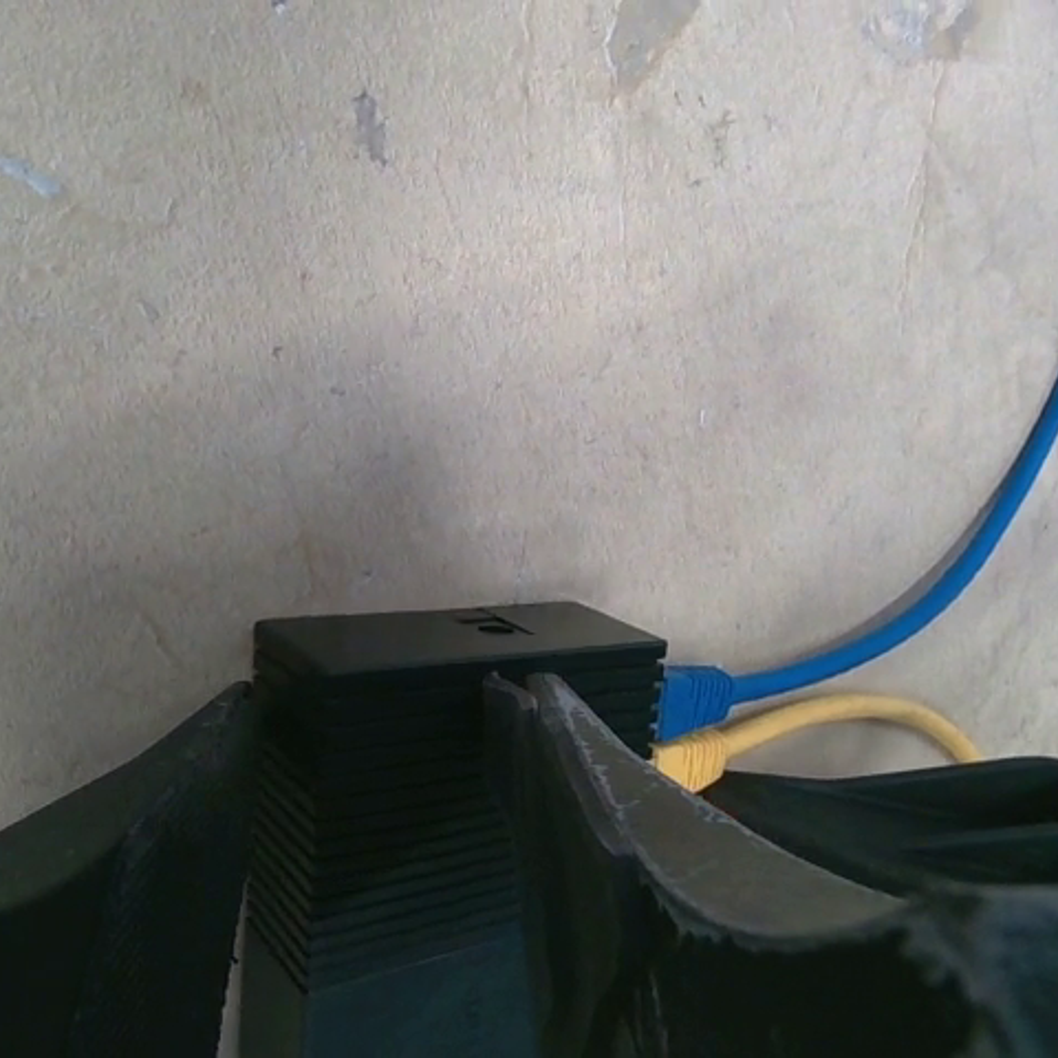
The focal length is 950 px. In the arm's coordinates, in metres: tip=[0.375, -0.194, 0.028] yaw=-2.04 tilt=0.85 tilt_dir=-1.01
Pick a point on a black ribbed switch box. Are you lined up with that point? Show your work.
Black ribbed switch box: pixel (384, 948)
Spot straight below the gripper: (397, 692)
Gap right in the picture ≈ -0.007 m
Gap up in the picture ≈ -0.037 m
Picture right, in the arm's axes = (cos(yaw), sin(yaw)) = (cos(-2.04), sin(-2.04)) = (-0.452, -0.892)
Picture up, in the arm's axes = (-sin(yaw), cos(yaw)) = (0.892, -0.452)
Move = gap right · picture right + gap up · picture up = -0.007 · (-0.452, -0.892) + (-0.037) · (0.892, -0.452) = (-0.030, 0.023) m
Target = tip + move = (0.375, -0.194) + (-0.030, 0.023) = (0.345, -0.171) m
Distance to move = √((-0.030)² + 0.023²) = 0.038 m
Lined up (within 0.02 m)? 0.038 ≥ 0.02, so no
